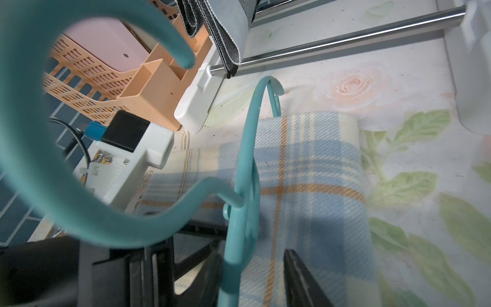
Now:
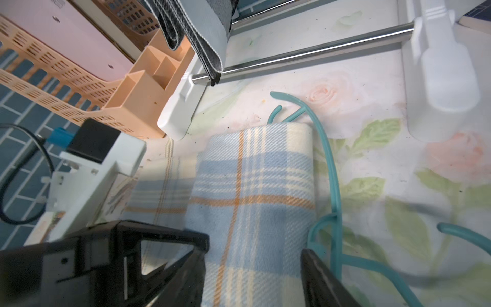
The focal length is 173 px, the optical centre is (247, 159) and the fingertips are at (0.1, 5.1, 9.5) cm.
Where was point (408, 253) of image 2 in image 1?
[472, 255]
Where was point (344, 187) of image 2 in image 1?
[388, 182]
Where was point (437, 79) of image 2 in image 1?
out of view
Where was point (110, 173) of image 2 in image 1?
[141, 163]
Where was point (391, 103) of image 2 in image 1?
[436, 94]
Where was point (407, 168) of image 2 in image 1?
[462, 163]
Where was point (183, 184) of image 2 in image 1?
[206, 176]
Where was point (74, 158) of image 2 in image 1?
[109, 147]
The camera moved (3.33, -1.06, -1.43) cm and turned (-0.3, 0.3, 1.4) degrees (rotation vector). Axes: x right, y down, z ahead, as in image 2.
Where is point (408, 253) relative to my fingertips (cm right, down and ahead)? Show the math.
Same point in image 1: (472, 255)
Lens distortion: small
Corrected for the turn = (472, 255) rotated by (0.3, -0.3, -1.4) degrees = (471, 248)
Parallax in x = 471 − 408 = 63 px
Pixels from centre = 471 − 247 = 224 px
Depth = (focal length × move right − pixels from centre × move ahead) ÷ parallax = (173 × 3.33 − 224 × (-1.43)) ÷ 63 = (576.09 − (-320.32)) ÷ 63 = 896.41 ÷ 63 = 14.2 cm
Right of the camera ≈ 13.2 cm
Down from the camera ≈ 7.2 cm
Offset = (right, down, depth) − fingertips = (13.2, 7.2, 14.2) − (0.1, 5.1, 9.5) = (13.1, 2.1, 4.7) cm
Between the fingers? no
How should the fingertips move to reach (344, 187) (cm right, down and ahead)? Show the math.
Same point in image 1: (388, 182)
Lens distortion: small
Corrected for the turn = (388, 182) rotated by (0.3, -0.3, -1.4) degrees = (387, 178)
Parallax in x = 387 − 344 = 43 px
Pixels from centre = 387 − 247 = 140 px
Depth = (focal length × move right − pixels from centre × move ahead) ÷ parallax = (173 × 3.33 − 140 × (-1.43)) ÷ 43 = (576.09 − (-200.2)) ÷ 43 = 776.29 ÷ 43 = 18.1 cm
Right of the camera ≈ 10.2 cm
Down from the camera ≈ 2.7 cm
Offset = (right, down, depth) − fingertips = (10.2, 2.7, 18.1) − (0.1, 5.1, 9.5) = (10.1, -2.4, 8.6) cm
Between the fingers? no
